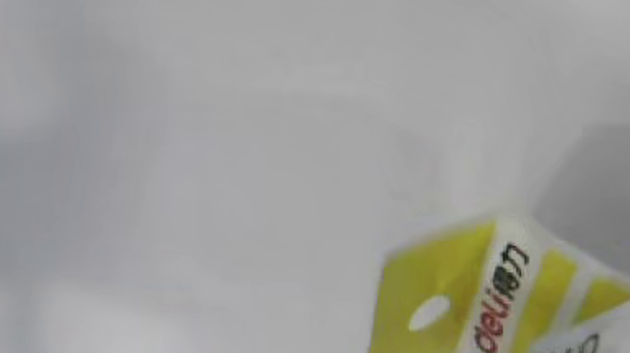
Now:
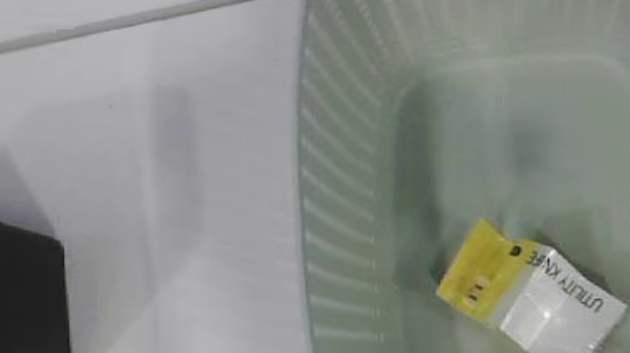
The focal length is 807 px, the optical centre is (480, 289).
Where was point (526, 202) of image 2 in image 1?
out of view
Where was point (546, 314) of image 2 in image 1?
out of view
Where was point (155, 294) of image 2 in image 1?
out of view
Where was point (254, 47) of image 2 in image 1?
out of view
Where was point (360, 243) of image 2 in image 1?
out of view
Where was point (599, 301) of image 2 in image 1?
out of view
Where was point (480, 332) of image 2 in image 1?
out of view
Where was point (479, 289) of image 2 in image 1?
out of view
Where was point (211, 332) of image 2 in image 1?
out of view
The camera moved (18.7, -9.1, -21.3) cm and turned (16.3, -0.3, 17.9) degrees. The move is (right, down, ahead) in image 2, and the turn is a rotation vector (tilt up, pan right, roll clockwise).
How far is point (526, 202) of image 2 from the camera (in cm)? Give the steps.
Same point in image 1: out of view, so can't triangulate
Estimated depth ≈ 36.5 cm
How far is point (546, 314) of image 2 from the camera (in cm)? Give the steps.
Same point in image 1: out of view, so can't triangulate
Estimated depth ≈ 33.1 cm
